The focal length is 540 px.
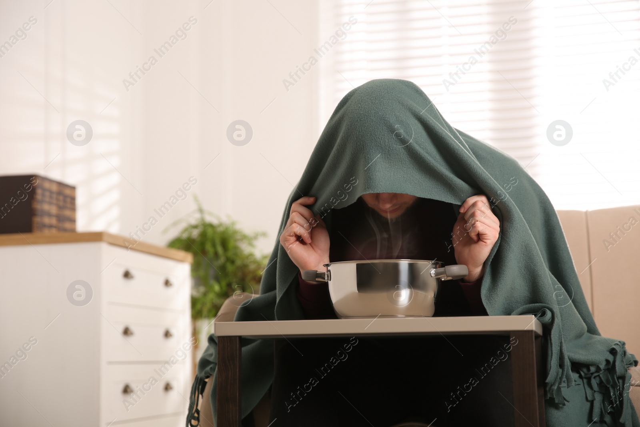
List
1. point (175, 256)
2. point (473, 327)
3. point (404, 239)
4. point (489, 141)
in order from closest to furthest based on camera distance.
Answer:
point (473, 327) < point (404, 239) < point (175, 256) < point (489, 141)

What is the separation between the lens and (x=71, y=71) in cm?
271

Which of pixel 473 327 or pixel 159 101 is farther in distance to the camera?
pixel 159 101

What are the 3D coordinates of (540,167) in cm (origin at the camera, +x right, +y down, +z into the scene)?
(112, -23, 273)

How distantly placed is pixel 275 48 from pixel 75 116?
46.0 inches

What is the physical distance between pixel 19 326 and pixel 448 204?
1.53m

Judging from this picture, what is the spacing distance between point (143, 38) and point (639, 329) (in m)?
3.03

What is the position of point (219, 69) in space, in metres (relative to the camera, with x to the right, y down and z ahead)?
(-0.60, -0.86, 3.22)

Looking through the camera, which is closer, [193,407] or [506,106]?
[193,407]

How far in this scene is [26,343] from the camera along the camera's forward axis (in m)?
1.79

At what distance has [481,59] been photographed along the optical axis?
2900 millimetres

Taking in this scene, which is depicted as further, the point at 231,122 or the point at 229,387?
the point at 231,122

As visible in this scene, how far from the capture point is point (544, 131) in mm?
2785

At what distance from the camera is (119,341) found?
6.21 ft

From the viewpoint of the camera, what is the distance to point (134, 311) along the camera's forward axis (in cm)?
201

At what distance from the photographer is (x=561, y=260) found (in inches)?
37.8

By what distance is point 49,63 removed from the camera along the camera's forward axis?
8.49 feet

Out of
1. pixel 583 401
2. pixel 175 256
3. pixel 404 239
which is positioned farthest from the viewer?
pixel 175 256

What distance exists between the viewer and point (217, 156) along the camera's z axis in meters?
3.16

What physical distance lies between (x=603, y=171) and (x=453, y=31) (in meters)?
1.07

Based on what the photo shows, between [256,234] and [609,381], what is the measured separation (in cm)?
235

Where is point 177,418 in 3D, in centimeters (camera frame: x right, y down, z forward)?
(-62, 89, 234)

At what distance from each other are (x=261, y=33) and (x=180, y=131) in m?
0.75
